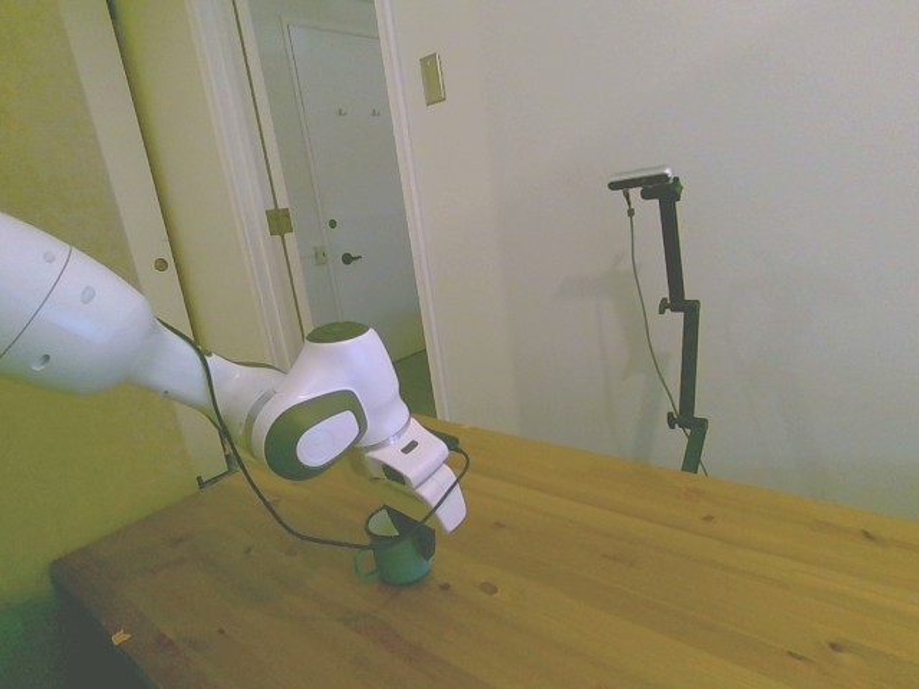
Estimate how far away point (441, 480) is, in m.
0.633
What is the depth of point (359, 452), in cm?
63.8
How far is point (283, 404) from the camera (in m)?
0.556
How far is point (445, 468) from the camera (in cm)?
64.2
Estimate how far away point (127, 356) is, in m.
0.451
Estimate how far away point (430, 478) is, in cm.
63.0
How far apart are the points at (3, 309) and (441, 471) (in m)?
0.421
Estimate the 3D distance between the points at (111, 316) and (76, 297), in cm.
2.6
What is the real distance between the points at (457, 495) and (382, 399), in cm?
14.1
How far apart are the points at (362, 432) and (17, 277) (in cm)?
32.2
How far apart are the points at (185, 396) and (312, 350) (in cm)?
14.2
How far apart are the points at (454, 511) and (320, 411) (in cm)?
19.9
